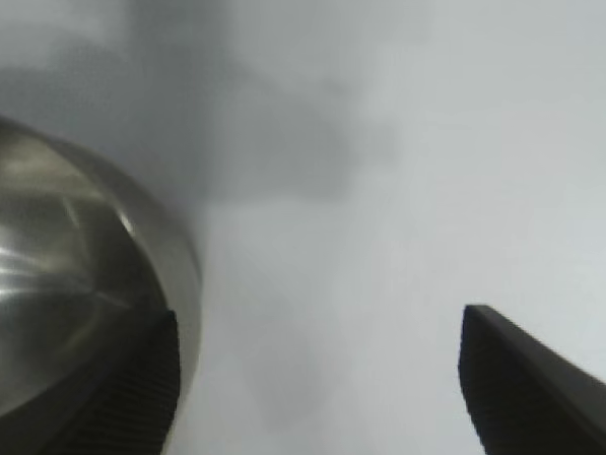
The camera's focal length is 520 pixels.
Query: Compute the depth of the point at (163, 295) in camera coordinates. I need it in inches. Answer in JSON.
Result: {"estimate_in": 9.5}
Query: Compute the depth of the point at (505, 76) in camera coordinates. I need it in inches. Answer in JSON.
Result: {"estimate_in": 10.4}
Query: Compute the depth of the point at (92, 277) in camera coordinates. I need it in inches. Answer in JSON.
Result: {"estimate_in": 12.6}
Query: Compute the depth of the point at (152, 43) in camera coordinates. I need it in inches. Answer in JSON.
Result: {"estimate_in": 12.1}
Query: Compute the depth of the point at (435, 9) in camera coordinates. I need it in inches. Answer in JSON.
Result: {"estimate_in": 10.6}
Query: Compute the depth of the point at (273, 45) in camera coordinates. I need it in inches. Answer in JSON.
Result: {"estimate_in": 11.4}
